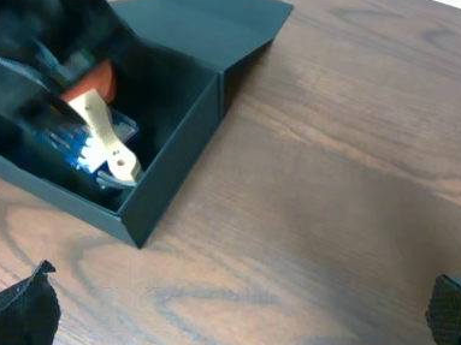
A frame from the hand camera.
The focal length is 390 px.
In the picture, is moving to the cream handle located at (105, 136) from the centre a move towards or away from the right edge? away from
If the robot's leftward approach in the camera view was meant to end in line with the cream handle located at (105, 136), which error did it make, overshot or stopped short? stopped short
